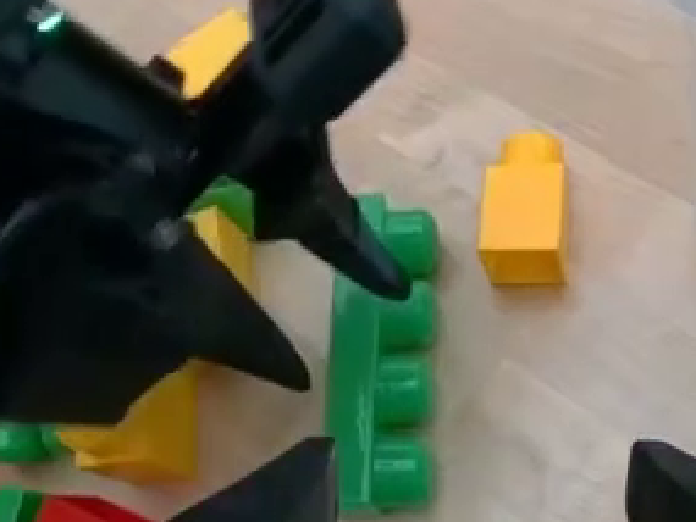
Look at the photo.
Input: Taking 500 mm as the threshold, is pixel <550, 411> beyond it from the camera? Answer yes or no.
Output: No.
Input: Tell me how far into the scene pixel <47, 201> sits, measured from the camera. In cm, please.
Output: 18.7 cm.
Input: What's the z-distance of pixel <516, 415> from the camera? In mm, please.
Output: 296 mm.
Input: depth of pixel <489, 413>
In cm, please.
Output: 30.0 cm.
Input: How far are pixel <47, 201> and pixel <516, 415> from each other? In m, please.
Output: 0.187 m.
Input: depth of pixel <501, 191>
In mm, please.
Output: 306 mm.
